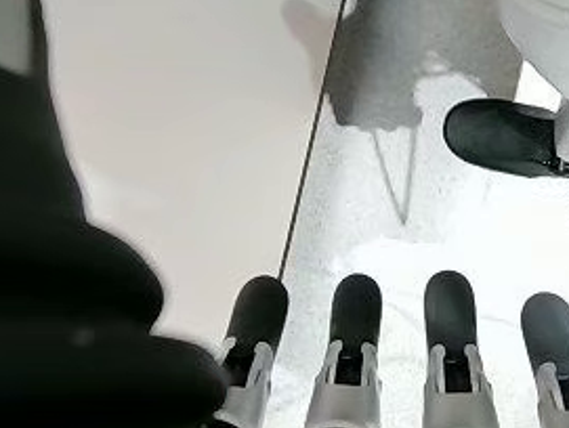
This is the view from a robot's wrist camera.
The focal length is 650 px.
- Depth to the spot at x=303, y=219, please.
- around 638 mm
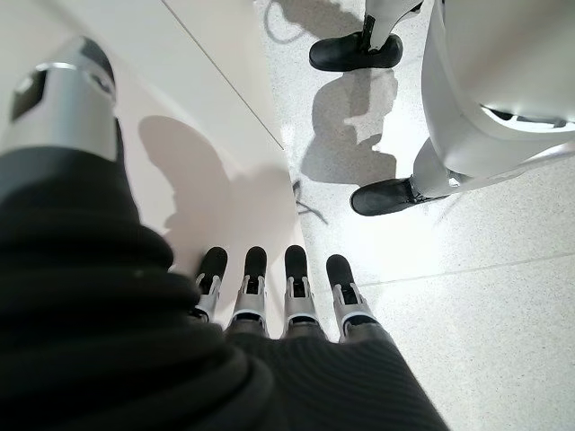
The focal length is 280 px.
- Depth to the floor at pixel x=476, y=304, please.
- around 543 mm
